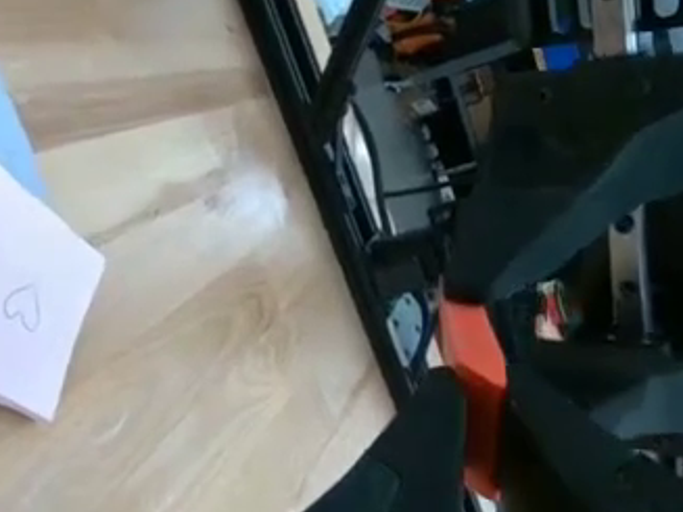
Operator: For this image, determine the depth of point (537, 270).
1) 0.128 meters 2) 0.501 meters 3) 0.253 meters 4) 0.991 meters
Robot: 1
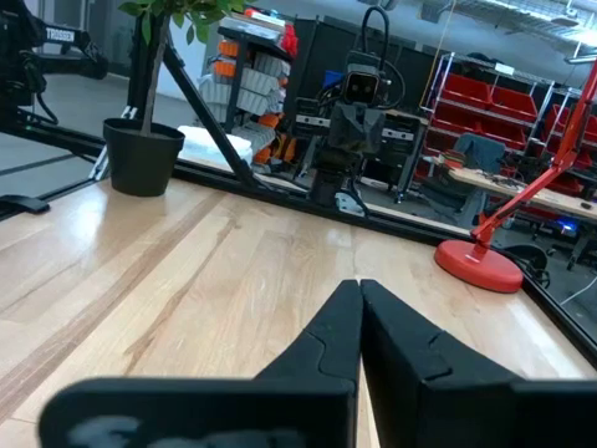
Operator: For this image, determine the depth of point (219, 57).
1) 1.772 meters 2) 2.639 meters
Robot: 2
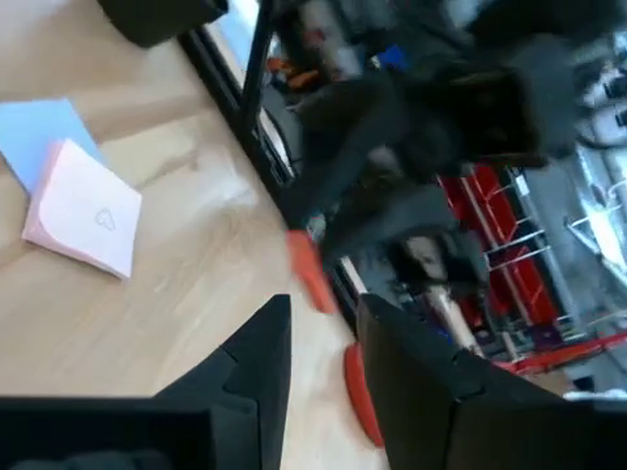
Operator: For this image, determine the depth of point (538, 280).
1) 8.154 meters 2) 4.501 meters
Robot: 2
